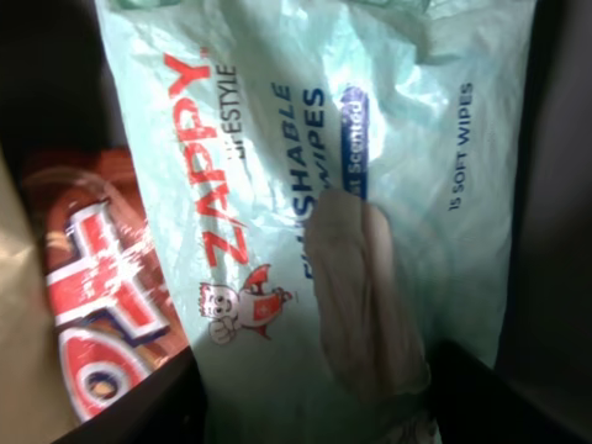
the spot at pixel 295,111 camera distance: 6.7 cm
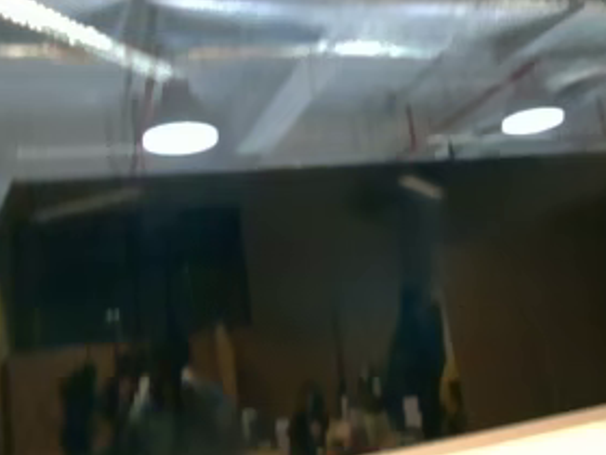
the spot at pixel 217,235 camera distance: 101.6 cm
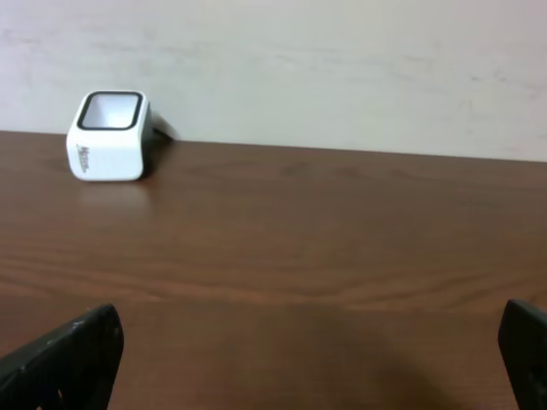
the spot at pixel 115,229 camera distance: 40.7 cm
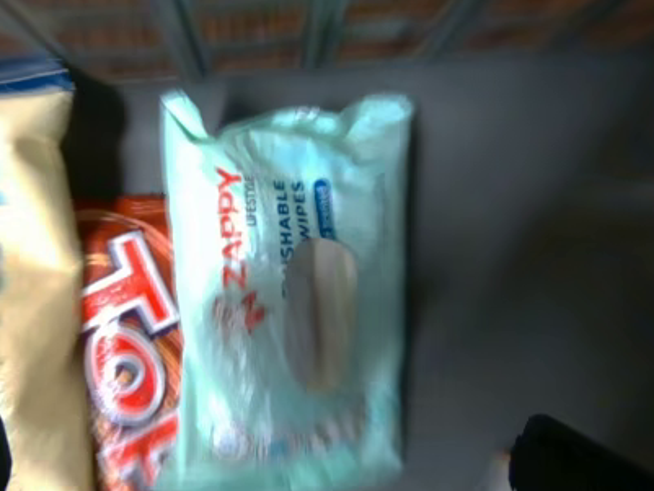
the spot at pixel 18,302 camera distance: 14.4 cm
